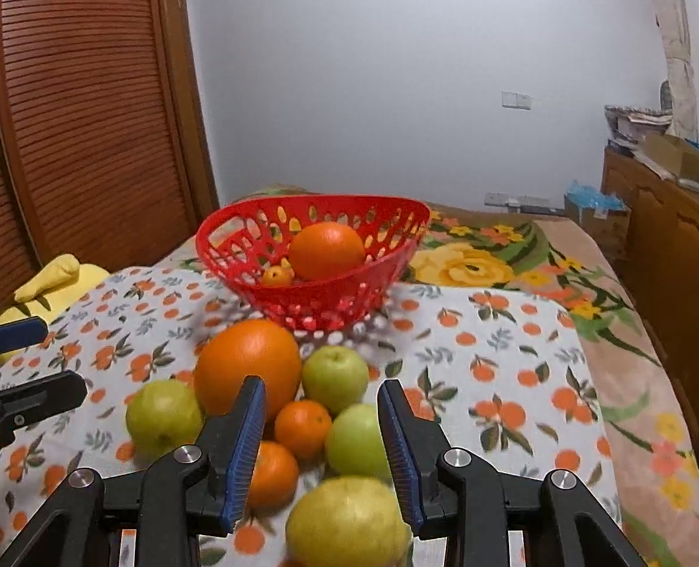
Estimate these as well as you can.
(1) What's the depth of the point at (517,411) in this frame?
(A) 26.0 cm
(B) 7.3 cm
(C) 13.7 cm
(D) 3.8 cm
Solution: A
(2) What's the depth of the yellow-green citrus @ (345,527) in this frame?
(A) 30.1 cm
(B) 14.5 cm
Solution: B
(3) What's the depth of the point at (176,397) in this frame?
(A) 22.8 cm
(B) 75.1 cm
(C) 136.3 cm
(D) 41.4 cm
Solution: A
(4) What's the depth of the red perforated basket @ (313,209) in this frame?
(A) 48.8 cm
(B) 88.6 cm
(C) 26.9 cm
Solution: A
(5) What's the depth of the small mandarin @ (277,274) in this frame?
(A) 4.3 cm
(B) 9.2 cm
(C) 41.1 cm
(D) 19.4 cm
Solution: C
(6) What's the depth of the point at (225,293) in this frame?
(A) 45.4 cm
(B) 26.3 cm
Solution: A
